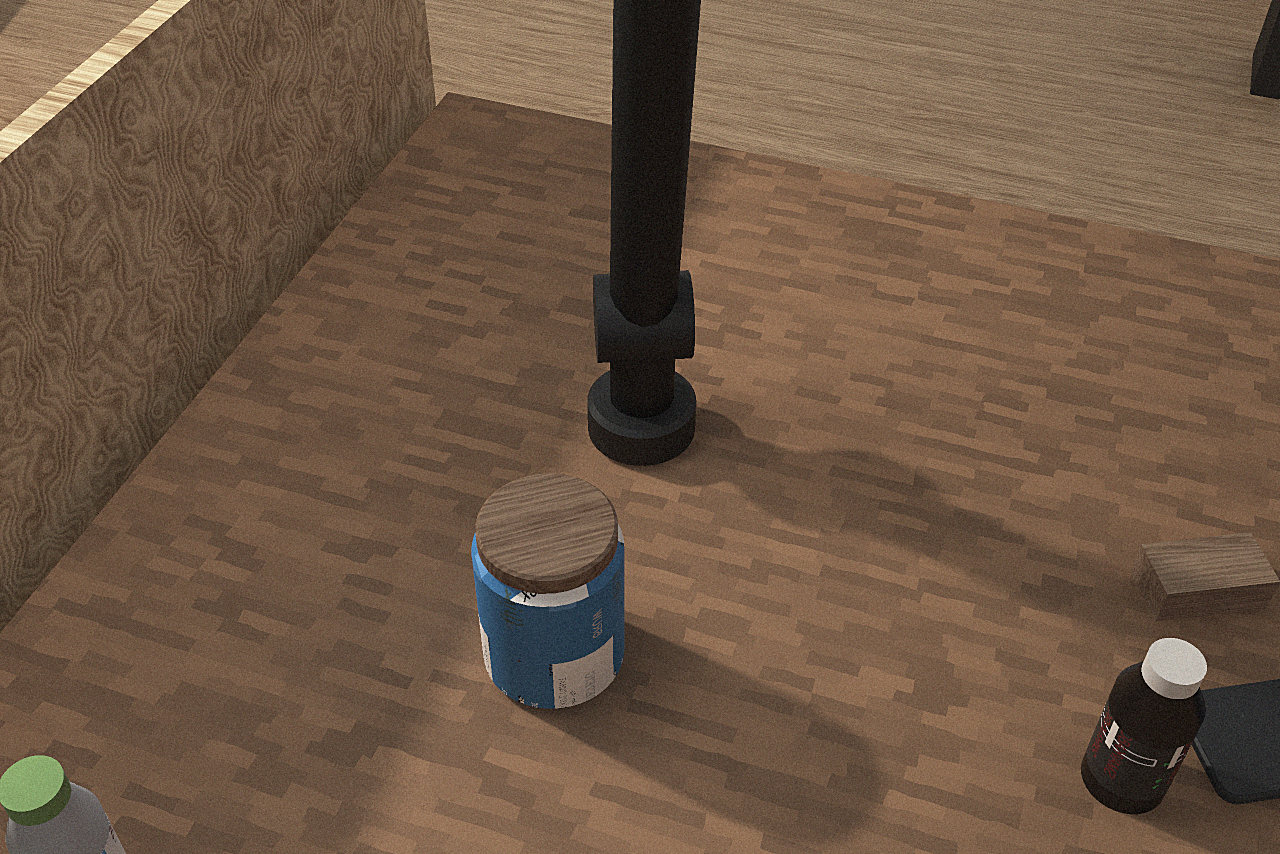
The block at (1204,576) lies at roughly thirty-five inches from the camera.
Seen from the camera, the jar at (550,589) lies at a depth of thirty inches.
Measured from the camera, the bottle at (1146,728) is thirty inches away.
